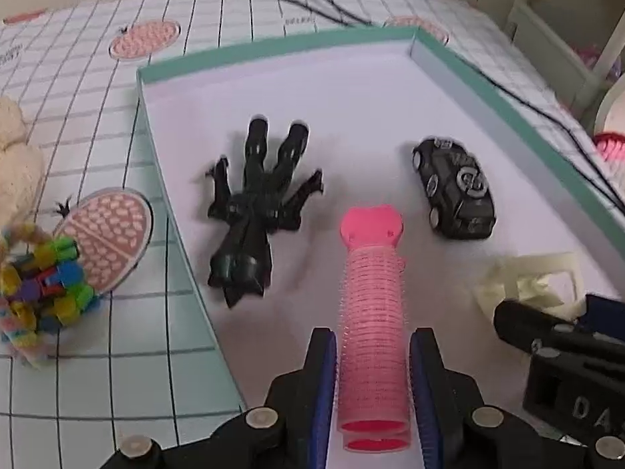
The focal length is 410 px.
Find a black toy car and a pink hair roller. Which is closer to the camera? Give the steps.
Black toy car: pixel (457, 197), depth ≈ 20.7 cm
Pink hair roller: pixel (372, 310), depth ≈ 14.2 cm
Comparison: 14.2 < 20.7
Closer to the camera: pink hair roller
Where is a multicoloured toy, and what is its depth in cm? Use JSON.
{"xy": [36, 283], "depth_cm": 12.7}
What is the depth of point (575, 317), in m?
0.188
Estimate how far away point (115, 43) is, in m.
0.282
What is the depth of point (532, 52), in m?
0.492
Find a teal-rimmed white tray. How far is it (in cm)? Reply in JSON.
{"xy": [270, 54], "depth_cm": 26.9}
